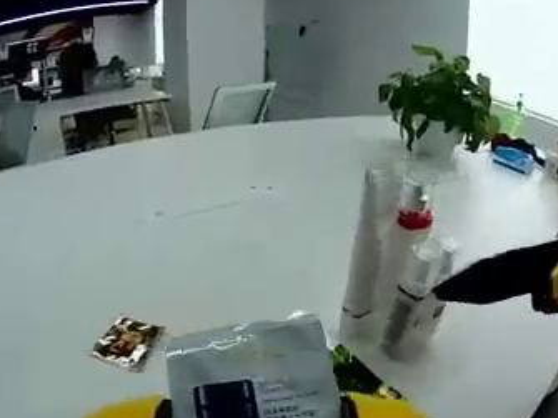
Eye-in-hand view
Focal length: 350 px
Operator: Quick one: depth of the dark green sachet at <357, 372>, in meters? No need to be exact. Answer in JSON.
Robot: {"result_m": 0.30}
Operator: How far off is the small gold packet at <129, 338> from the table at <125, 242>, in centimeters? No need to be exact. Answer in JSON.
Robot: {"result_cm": 21}
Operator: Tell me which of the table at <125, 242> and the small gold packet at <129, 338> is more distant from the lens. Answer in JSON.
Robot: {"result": "table"}
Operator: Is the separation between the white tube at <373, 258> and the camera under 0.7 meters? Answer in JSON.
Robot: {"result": true}
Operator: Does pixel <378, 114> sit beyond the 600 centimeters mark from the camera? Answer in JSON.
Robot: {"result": false}
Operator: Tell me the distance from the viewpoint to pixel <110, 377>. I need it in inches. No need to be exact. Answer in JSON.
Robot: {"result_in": 11}
